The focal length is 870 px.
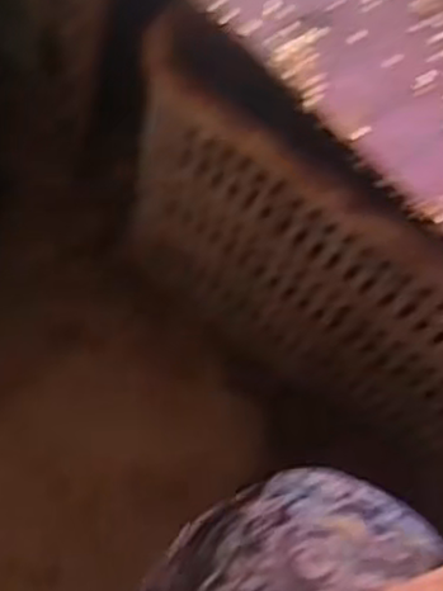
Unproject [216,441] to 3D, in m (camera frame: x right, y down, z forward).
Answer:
(-0.006, 0.128, 0.781)

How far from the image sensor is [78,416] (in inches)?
29.71

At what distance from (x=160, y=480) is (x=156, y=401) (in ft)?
0.221

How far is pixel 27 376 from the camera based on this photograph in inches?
29.43

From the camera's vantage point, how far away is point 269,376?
30.99 inches

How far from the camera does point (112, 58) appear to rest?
0.626 metres

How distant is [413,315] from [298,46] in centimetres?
20.8

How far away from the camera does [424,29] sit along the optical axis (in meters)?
0.508

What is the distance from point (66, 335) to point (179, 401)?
4.57 inches

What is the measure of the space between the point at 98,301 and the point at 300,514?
47.1 centimetres

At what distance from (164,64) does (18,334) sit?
0.305m

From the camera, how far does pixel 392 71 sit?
49.3 centimetres

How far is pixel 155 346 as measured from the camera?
787 mm

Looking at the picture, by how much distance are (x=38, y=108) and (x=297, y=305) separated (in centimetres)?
27.2

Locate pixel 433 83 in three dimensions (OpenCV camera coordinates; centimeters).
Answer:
(11.6, -11.8, 49.4)

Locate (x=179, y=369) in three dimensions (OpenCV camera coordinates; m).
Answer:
(-0.039, 0.066, 0.786)

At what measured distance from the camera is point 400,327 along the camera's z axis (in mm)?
627

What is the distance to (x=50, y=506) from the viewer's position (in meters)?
0.725
